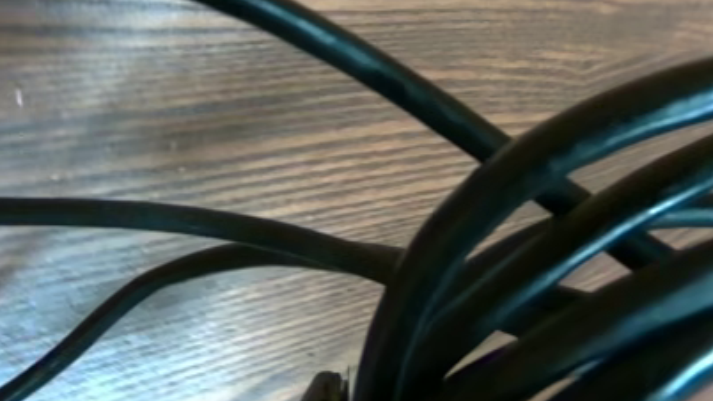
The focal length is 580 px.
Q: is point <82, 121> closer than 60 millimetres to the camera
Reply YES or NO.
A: NO
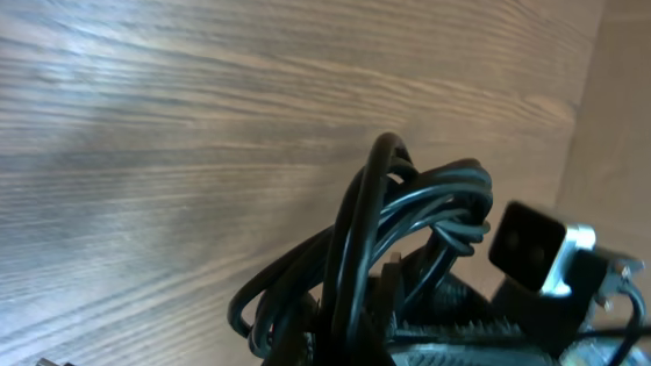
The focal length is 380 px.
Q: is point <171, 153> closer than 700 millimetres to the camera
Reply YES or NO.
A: YES
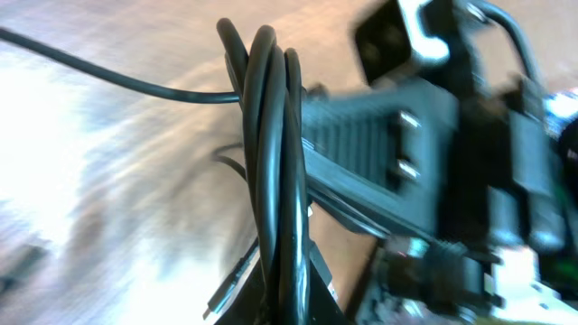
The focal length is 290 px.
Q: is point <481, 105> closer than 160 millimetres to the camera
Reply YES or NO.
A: YES
